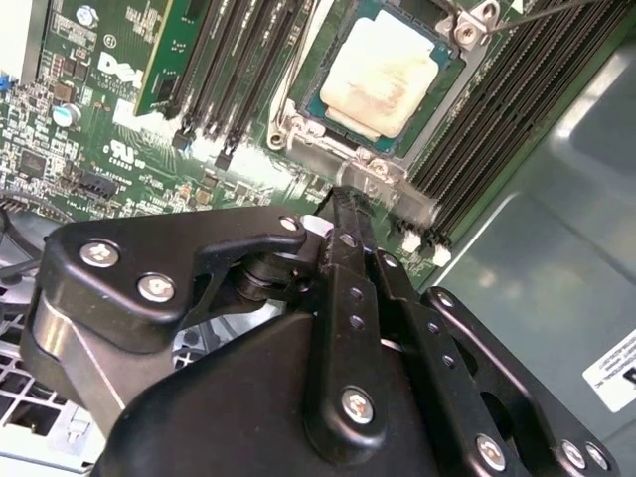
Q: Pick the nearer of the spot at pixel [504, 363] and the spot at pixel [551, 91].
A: The spot at pixel [504, 363]
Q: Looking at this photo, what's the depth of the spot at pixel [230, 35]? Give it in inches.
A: 6.5 inches
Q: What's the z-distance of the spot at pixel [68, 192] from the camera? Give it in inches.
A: 8.0 inches
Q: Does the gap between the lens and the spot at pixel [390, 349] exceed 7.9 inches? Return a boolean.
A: False
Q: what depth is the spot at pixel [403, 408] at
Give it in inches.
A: 3.0 inches
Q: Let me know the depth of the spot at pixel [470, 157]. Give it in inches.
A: 7.9 inches
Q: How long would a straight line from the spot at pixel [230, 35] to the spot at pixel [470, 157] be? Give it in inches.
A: 5.1 inches
